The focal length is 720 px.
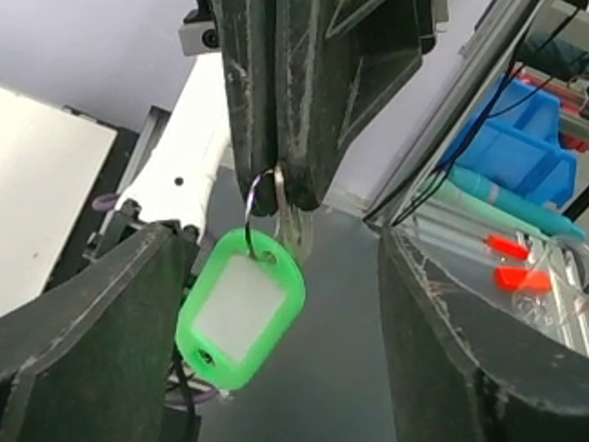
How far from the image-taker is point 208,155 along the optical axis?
522 millimetres

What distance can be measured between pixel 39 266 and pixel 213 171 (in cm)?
21.2

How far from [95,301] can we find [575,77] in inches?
57.26

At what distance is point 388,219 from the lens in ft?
2.80

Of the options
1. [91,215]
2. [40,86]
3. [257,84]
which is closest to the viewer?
[257,84]

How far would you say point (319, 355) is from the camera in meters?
0.70

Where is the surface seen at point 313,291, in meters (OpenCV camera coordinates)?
(0.020, 0.072, 0.751)

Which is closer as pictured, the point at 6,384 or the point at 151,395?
the point at 6,384

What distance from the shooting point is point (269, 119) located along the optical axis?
14.2 cm

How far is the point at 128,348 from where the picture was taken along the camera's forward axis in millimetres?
110

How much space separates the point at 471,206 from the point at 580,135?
456mm

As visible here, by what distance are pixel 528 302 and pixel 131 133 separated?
0.51m

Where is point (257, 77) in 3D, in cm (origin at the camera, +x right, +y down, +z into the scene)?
(-0.7, -2.9, 14.2)

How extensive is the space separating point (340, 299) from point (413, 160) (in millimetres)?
175

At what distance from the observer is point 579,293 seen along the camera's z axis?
91.1 centimetres

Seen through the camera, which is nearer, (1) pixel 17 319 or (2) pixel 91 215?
(1) pixel 17 319

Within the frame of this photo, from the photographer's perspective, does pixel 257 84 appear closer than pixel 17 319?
No

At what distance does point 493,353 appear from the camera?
83 millimetres

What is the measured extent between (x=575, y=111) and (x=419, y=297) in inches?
53.15

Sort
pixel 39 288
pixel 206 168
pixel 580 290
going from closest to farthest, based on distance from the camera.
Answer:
1. pixel 206 168
2. pixel 39 288
3. pixel 580 290

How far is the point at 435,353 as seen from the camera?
0.280ft

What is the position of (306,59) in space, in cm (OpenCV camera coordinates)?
(0.2, -3.2, 14.1)

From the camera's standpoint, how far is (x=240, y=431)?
2.013 ft
